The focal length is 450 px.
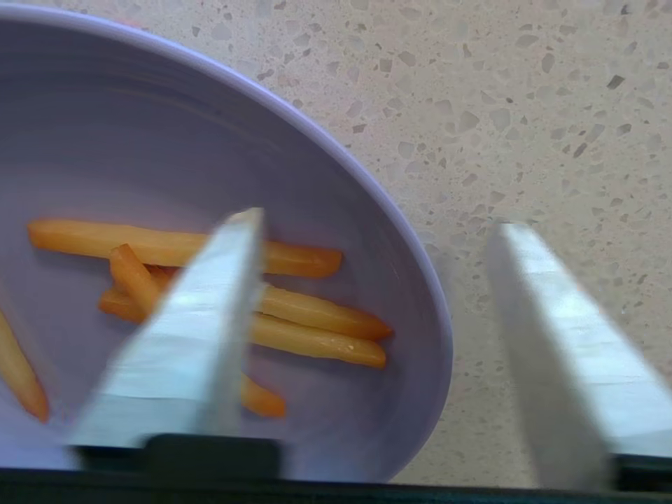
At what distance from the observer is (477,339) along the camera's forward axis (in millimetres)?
163

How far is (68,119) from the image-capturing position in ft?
0.40

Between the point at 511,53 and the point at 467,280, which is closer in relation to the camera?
the point at 511,53

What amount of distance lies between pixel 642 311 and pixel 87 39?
18.1cm

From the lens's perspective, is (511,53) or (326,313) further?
(326,313)

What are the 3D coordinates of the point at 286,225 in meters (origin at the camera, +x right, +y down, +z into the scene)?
(-0.015, -0.008, 0.136)

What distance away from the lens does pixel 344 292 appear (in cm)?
14.7

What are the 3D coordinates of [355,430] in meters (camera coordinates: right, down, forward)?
(0.007, 0.070, 0.175)

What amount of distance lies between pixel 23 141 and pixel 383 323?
0.12m

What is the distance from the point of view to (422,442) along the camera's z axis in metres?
0.15

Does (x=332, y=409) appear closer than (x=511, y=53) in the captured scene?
No

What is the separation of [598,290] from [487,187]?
0.06 meters

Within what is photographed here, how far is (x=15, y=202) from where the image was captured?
0.14 m

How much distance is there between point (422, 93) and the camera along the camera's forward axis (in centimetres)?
11.8

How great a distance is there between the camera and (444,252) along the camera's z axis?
0.471 feet

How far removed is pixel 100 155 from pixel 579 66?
0.13m

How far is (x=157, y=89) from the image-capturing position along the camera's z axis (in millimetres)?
114
